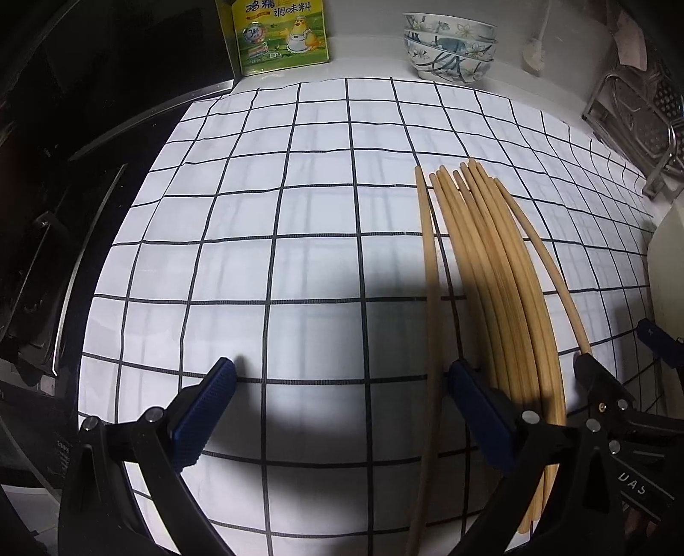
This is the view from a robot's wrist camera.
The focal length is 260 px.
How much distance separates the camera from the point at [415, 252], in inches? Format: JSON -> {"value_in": 5.4}
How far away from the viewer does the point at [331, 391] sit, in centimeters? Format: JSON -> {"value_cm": 11.0}
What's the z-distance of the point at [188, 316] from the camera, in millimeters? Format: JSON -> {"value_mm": 123}
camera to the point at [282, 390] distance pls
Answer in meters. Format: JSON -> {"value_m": 0.110}
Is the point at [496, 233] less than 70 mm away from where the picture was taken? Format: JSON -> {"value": false}
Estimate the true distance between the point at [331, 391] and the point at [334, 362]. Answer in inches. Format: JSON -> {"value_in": 0.5}
